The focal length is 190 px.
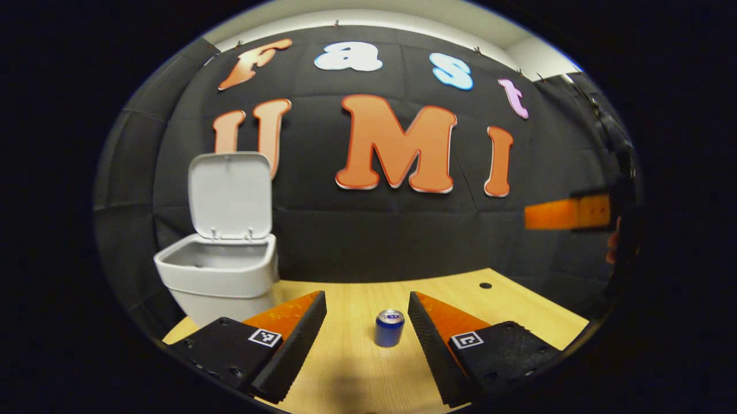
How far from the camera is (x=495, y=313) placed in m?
0.40

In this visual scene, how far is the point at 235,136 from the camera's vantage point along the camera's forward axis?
0.48 meters

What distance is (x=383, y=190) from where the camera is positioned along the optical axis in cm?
56.1

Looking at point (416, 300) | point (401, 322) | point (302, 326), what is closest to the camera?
point (302, 326)

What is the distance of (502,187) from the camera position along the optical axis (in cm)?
59.8

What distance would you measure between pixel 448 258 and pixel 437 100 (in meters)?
0.68

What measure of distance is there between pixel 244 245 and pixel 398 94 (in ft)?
2.25

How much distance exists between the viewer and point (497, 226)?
2.131ft

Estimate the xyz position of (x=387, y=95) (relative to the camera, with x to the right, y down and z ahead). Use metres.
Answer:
(0.066, -0.432, 0.503)

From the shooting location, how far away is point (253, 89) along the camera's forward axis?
458mm

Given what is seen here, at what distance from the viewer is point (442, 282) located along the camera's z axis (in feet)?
2.15

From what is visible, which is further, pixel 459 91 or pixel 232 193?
pixel 459 91

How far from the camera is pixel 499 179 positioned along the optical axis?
0.59 meters

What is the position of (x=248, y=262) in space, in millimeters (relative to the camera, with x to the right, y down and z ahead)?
(-304, 153, 381)

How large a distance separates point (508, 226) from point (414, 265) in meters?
0.49

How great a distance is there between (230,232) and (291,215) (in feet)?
0.73

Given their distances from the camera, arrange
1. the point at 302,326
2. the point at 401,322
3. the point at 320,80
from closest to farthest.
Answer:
the point at 302,326 → the point at 401,322 → the point at 320,80

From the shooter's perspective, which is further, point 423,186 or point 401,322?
point 423,186

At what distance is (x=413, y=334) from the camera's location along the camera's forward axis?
378mm

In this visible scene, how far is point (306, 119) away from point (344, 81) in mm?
213

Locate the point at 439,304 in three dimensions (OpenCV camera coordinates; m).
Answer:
(0.053, 0.080, 0.113)

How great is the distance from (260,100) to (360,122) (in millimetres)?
394

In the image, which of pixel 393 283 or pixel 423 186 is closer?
pixel 423 186
